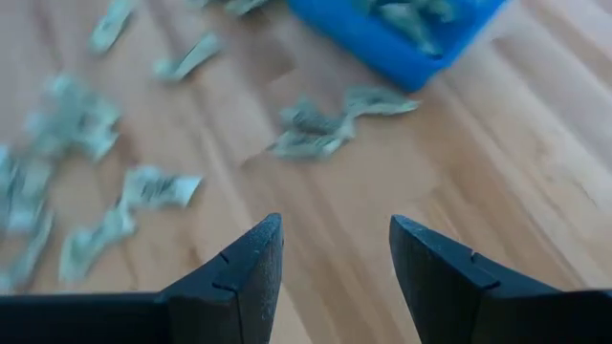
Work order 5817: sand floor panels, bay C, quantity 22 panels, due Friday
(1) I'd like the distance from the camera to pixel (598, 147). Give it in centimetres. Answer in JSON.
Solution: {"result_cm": 20.7}
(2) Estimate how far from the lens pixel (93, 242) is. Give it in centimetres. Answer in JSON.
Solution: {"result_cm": 22.7}
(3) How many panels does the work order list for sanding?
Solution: 22 panels
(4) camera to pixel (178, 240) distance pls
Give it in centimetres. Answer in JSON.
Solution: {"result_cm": 22.2}
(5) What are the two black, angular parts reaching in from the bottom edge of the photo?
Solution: Gripper fingers
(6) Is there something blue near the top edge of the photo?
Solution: Yes
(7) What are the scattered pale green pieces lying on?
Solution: A wooden surface
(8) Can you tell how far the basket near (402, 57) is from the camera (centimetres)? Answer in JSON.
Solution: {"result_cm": 21.0}
